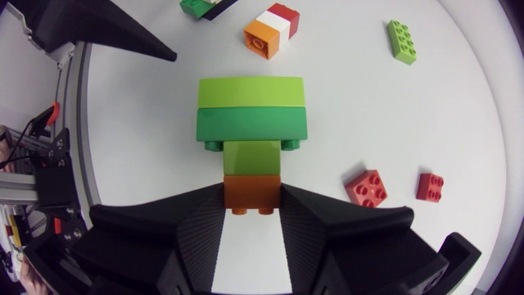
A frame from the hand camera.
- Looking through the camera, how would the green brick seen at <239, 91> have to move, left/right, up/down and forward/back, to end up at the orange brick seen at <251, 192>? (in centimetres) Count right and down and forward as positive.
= (+0.7, +5.6, -0.5)
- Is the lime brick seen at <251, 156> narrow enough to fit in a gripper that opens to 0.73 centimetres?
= no
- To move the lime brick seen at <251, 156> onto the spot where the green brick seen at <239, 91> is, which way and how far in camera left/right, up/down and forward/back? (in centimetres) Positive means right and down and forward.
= (-0.7, -3.7, +0.4)
